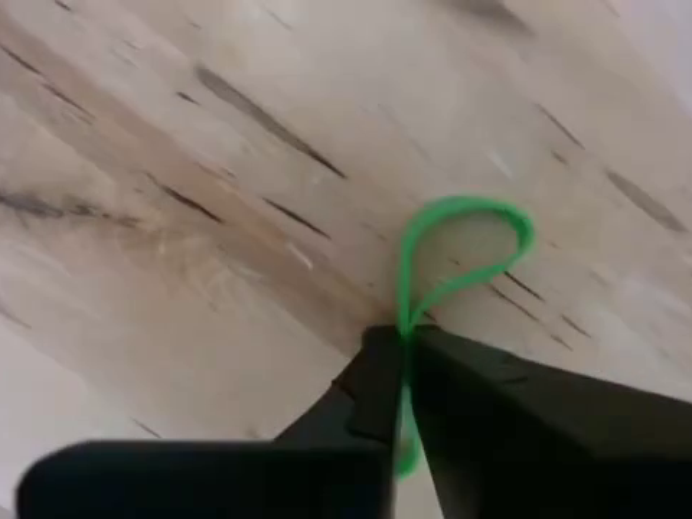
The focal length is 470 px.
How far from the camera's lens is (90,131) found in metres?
0.082

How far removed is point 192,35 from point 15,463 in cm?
9.5

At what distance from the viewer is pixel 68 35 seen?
7.8 centimetres

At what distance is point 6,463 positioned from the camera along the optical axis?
0.099 meters

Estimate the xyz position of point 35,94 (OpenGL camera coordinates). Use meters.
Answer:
(-0.053, 0.028, -0.081)

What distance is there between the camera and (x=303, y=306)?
91 millimetres

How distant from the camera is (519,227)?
0.088 metres

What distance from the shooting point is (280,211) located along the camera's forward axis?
8.6 centimetres

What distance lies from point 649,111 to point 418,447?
80mm

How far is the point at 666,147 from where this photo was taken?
85 millimetres

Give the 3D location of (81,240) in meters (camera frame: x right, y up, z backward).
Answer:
(-0.049, 0.004, -0.087)

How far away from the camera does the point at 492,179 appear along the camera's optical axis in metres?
0.085

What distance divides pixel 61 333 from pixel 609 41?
115 millimetres

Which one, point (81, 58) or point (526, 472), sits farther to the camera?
point (81, 58)

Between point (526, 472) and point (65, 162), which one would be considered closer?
point (526, 472)

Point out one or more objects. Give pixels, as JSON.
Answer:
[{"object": "green rubber band", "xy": [459, 257]}]

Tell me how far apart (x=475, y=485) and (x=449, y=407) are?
0.044ft

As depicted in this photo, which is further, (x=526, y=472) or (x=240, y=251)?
(x=240, y=251)
